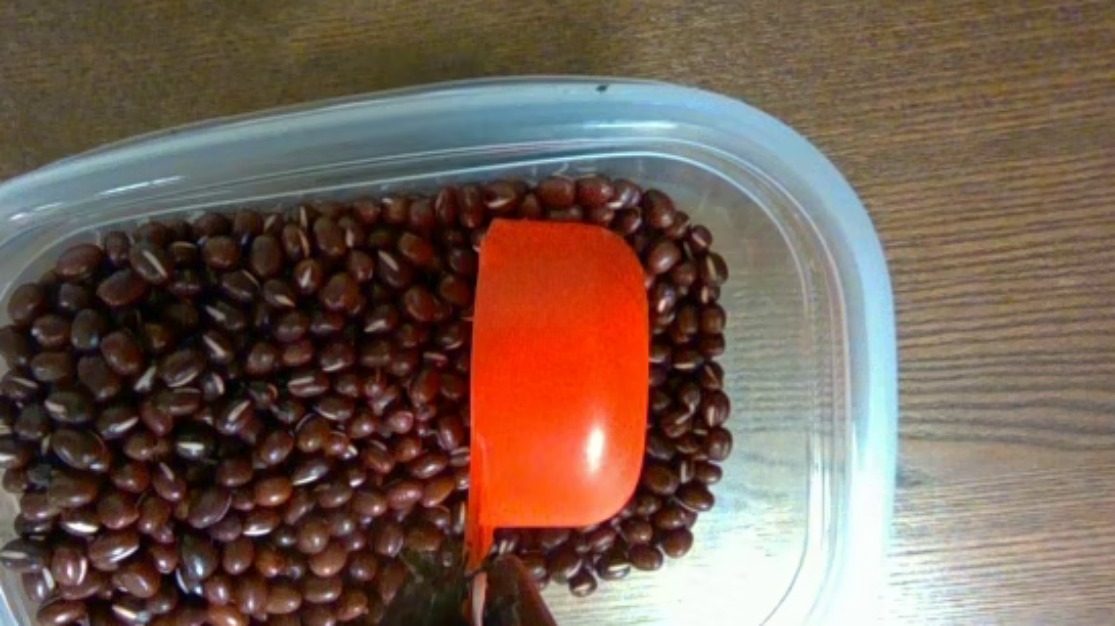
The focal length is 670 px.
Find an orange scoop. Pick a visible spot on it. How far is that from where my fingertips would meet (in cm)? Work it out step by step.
Where the fingertips would meet: at (477, 588), depth ~ 9.5 cm
Orange scoop: at (559, 332), depth ~ 11.0 cm
Forward = object depth - fingertip depth = 11.0 - 9.5 = 1.5 cm
Right of the fingertips ~ 1.3 cm
Down from the fingertips ~ -3.7 cm
Total distance = sqrt(forward**2 + right**2 + down**2) = sqrt(1.5**2 + 1.3**2 + (-3.7)**2) = 4.2 cm
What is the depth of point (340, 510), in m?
0.13
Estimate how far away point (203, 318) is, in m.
0.12
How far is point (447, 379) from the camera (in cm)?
12.6
